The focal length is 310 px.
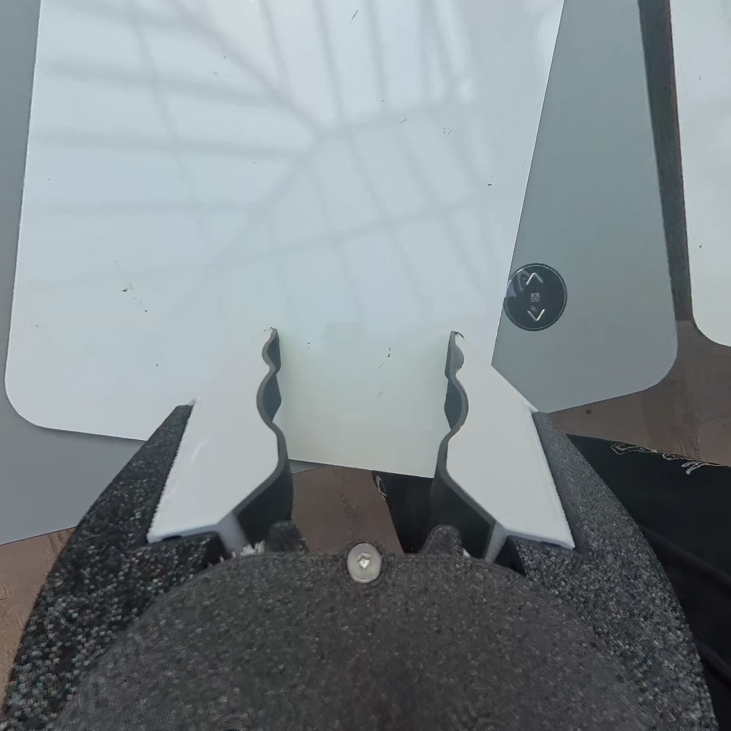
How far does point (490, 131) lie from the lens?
15.4cm

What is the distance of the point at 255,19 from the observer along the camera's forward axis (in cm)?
14.2

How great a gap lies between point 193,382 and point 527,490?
0.493ft

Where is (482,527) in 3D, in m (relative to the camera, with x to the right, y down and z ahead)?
(0.025, 0.034, 0.065)

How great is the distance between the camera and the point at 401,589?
4.9 centimetres

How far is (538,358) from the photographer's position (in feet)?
0.540

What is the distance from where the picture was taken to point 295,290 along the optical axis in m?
0.154

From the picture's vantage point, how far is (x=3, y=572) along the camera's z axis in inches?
34.54

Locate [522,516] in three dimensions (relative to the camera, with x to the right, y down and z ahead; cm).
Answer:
(3.2, 3.1, 6.3)

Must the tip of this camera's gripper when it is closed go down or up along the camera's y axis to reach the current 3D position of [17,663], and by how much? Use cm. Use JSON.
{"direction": "down", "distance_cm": 6.2}

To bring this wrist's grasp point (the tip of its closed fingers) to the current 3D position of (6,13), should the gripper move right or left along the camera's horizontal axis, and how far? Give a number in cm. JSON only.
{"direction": "left", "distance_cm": 15.8}

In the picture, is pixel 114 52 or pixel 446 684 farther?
pixel 114 52

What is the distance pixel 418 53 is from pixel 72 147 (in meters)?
0.169

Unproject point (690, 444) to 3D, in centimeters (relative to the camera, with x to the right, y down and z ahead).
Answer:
(106.9, 26.0, 101.0)

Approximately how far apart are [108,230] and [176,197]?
0.116ft

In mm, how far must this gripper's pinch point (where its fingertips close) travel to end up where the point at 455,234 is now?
70

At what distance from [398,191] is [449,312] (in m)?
0.065

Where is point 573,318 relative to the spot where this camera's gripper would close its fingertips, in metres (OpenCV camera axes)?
(0.111, -0.011, 0.011)

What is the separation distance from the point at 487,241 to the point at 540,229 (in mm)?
29

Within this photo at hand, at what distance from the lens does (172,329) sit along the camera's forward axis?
0.495 ft

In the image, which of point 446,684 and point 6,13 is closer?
point 446,684

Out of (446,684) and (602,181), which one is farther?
(602,181)

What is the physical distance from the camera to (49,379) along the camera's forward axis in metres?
0.148

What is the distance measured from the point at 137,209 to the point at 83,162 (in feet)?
0.098

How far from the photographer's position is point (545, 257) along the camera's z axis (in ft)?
0.527
